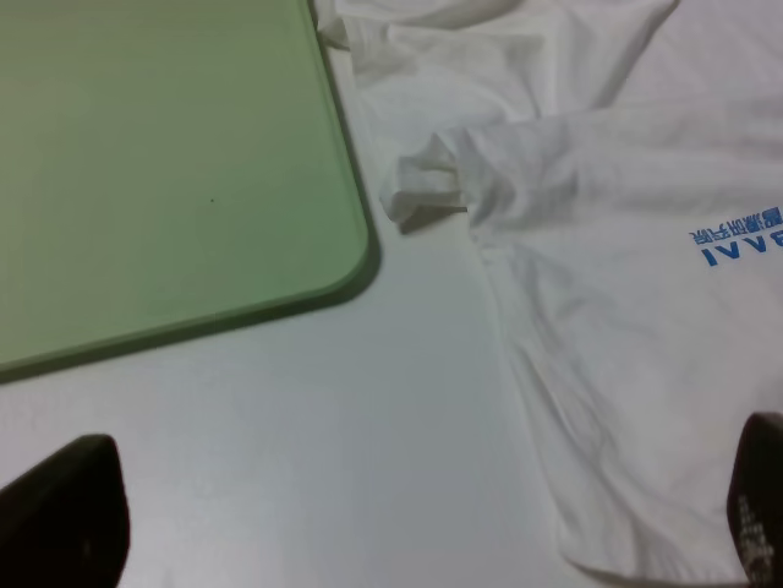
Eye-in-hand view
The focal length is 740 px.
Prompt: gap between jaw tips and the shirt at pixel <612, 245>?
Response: 31.8cm

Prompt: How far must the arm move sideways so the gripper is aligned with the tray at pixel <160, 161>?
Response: left 14.6cm

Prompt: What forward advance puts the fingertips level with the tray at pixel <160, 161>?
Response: 35.0cm

